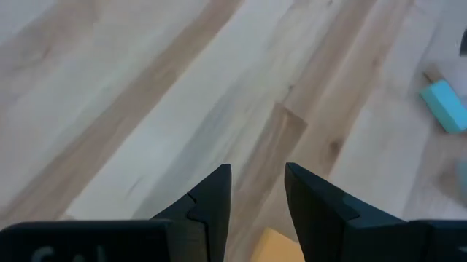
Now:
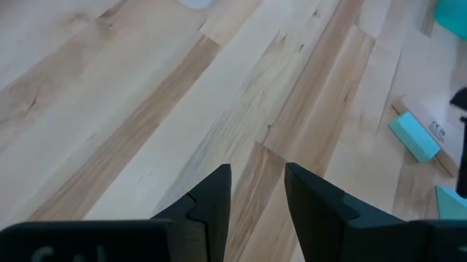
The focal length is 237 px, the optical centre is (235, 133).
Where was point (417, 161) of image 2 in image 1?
[446, 132]
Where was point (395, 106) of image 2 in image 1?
[427, 73]
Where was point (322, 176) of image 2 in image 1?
[344, 142]
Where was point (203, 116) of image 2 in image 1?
[222, 72]
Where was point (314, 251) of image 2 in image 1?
on the gripper
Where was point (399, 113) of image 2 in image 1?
[431, 81]
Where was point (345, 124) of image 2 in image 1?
[371, 90]
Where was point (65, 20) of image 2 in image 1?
out of view
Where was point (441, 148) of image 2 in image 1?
out of view
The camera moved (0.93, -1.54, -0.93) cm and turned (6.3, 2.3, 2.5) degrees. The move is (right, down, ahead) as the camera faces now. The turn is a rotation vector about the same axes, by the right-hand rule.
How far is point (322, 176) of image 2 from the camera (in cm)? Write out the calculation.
Match in image 1: (344, 142)
Lens distortion: small
With the camera's turn undone = (344, 142) rotated by (-6.3, -2.3, -2.5) degrees = (334, 163)
Disparity in y = 163 - 176 = -13 px
Pixels from centre = 163 - 133 = 30 px
Depth = (focal length * move down - pixels from centre * move ahead) / disparity = (237 * (-1.54) - 30 * (-0.93)) / (-13) = (-364.98 - (-27.9)) / (-13) = -337.08 / (-13) = 25.9 cm
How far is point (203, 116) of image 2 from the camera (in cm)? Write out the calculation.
Match in image 1: (222, 72)
Lens distortion: small
With the camera's turn undone = (222, 72) rotated by (-6.3, -2.3, -2.5) degrees = (211, 100)
Disparity in y = 100 - 116 = -16 px
Pixels from centre = 100 - 133 = -33 px
Depth = (focal length * move down - pixels from centre * move ahead) / disparity = (237 * (-1.54) - (-33) * (-0.93)) / (-16) = (-364.98 - 30.69) / (-16) = -395.67 / (-16) = 24.7 cm
